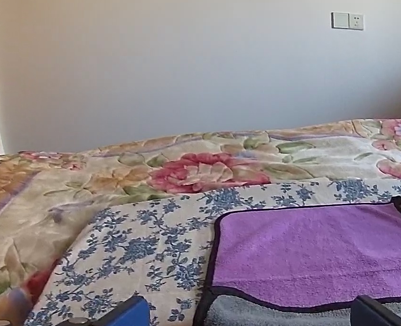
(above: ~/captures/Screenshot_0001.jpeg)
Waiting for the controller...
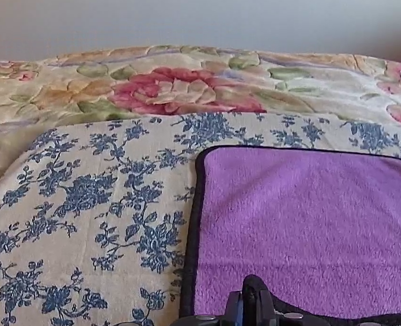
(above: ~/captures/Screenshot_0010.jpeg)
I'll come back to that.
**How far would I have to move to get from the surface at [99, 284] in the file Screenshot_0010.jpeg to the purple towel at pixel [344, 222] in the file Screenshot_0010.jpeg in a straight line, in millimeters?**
185 millimeters

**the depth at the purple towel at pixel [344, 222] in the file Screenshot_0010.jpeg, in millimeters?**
256 millimeters

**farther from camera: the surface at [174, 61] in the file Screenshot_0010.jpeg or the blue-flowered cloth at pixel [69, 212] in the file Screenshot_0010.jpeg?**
the surface at [174, 61] in the file Screenshot_0010.jpeg

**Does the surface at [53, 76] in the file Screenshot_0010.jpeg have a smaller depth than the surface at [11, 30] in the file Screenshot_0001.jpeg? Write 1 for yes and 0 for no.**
1

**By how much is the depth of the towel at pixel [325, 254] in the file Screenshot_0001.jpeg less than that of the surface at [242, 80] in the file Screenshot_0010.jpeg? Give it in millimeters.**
302 millimeters

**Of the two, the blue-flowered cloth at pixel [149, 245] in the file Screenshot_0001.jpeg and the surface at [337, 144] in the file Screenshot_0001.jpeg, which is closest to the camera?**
the blue-flowered cloth at pixel [149, 245] in the file Screenshot_0001.jpeg

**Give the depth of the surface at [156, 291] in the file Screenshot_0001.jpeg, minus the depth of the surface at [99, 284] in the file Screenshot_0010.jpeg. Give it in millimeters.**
132 millimeters

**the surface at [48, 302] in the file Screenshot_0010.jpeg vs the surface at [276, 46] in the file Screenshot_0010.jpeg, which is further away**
the surface at [276, 46] in the file Screenshot_0010.jpeg

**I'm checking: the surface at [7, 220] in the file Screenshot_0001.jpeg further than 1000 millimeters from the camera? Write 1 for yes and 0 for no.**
0

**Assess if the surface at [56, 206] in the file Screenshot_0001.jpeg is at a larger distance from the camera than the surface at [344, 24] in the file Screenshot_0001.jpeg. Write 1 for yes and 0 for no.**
0

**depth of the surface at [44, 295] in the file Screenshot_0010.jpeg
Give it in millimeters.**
192 millimeters

